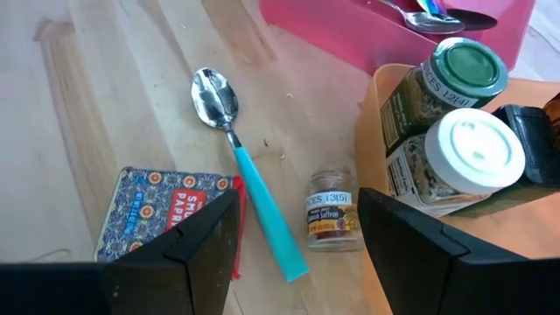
* **tool-frame up/down offset to the small spice jar at (x=333, y=223) (m; positive means down):** 0.052
* **delta to the spoon at (x=214, y=100) (gripper frame) (m; use signs: + is right and down and forward):** [-0.069, -0.015, 0.157]
* **gripper advance to level with the teal handle at (x=286, y=253) (m):** 0.074
* **the small spice jar at (x=333, y=223) horizontal side vs hand:** right
* **Hand cam up/down from the gripper's centerline for the teal handle at (x=286, y=253):** down
* **side shift to align with the teal handle at (x=286, y=253) (m; use signs: + is right):** -0.007
